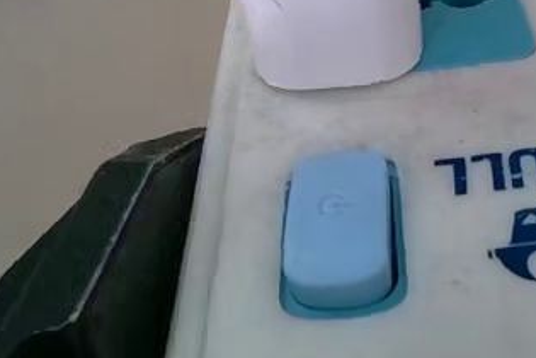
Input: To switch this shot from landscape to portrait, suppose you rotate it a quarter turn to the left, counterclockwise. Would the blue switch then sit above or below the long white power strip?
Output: below
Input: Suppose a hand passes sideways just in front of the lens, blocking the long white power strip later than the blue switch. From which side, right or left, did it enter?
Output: left
